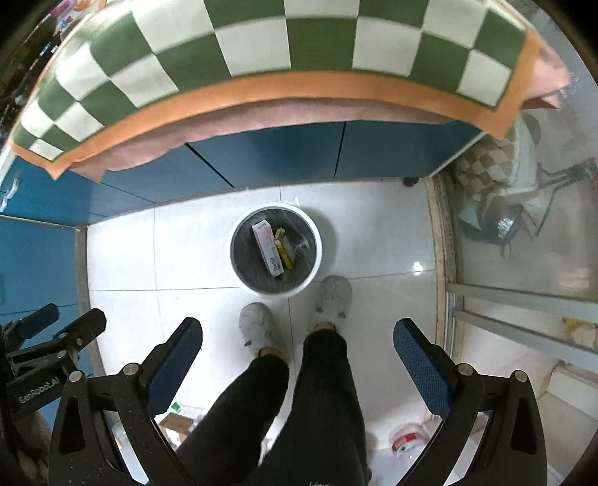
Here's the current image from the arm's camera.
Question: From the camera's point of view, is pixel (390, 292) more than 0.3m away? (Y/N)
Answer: Y

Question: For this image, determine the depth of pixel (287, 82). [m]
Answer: About 0.233m

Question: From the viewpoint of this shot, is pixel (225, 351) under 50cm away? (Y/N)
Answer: N

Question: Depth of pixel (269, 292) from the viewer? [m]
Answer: About 0.600m

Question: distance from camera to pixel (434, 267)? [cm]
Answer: About 79.5cm

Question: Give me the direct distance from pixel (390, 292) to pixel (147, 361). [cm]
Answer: About 84.6cm

